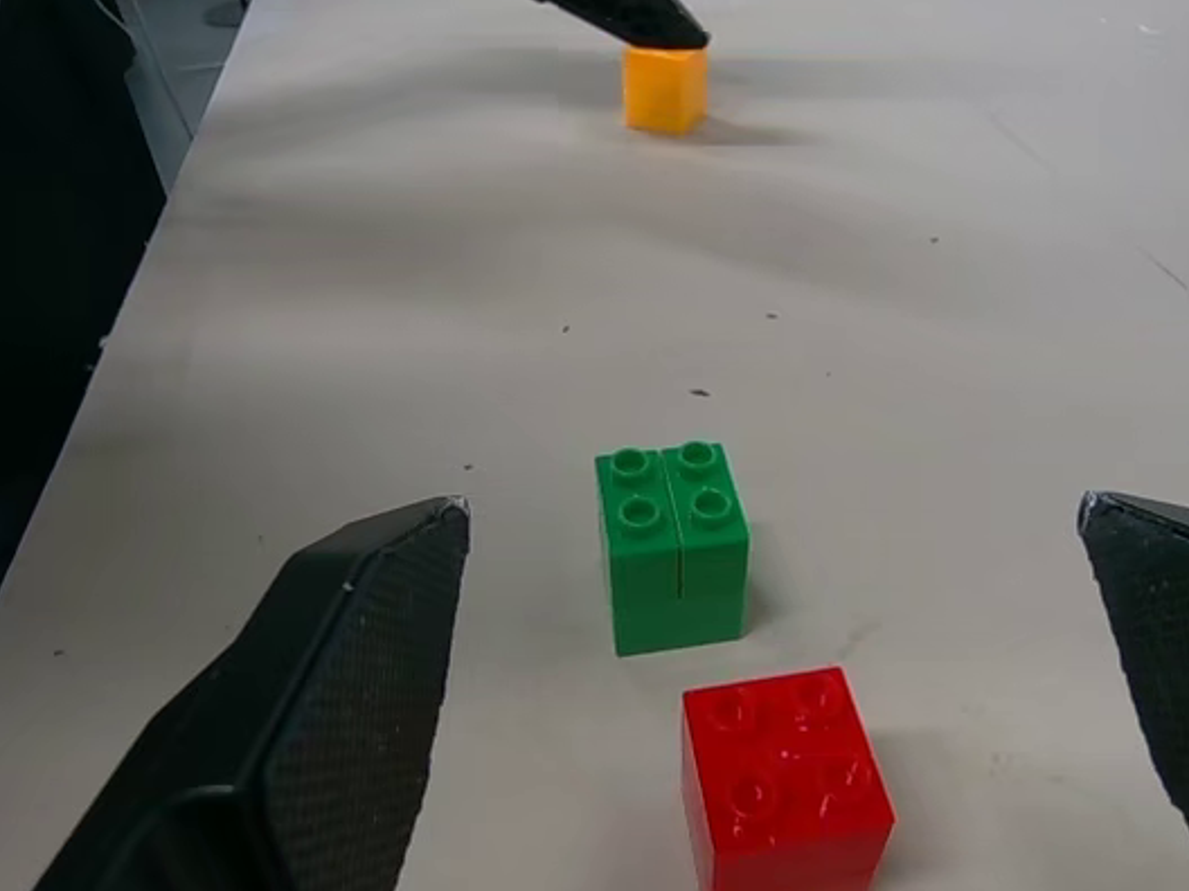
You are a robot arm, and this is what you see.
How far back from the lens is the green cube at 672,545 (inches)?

I'd estimate 7 inches.

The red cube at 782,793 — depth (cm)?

Close to 14 centimeters.

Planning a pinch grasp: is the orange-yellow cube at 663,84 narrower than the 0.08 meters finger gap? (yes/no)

Yes.

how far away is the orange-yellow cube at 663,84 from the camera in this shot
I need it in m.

Somewhere near 0.40 meters.

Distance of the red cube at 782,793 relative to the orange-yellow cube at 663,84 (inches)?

13 inches

